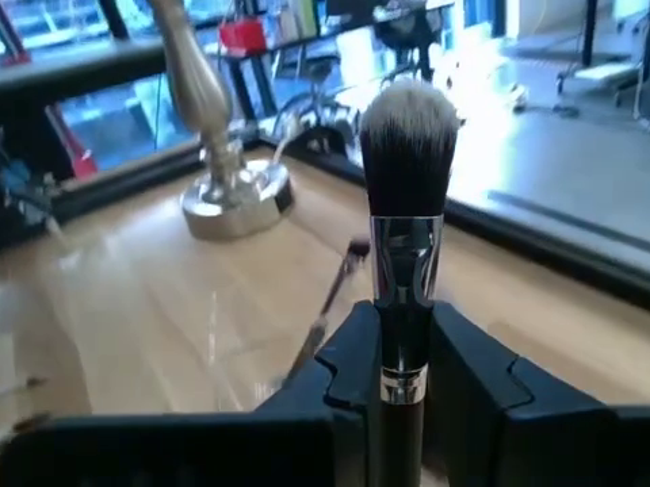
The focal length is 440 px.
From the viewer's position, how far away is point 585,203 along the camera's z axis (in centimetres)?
191.2

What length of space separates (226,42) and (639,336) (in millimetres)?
2338

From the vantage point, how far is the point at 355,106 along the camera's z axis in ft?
12.056

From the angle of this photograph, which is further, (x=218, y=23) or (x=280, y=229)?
(x=218, y=23)

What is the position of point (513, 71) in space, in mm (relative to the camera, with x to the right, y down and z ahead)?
(1663, -1521, 3712)

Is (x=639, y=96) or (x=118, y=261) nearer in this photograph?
(x=118, y=261)

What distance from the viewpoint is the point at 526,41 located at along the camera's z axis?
418.4cm

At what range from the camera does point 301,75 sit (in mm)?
3157

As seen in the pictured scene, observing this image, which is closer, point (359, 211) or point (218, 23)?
point (359, 211)

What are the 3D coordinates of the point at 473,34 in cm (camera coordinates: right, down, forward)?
(144.2, -203.5, 413.4)

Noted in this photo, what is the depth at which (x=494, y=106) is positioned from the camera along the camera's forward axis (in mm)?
3172

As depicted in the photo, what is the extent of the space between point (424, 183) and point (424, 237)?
0.037ft

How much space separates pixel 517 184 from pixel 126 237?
2.080 m

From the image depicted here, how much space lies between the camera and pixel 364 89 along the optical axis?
367.5 cm

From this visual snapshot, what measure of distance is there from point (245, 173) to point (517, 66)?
4.035m

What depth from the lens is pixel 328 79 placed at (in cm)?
339.4

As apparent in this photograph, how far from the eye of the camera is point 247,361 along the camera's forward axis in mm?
317

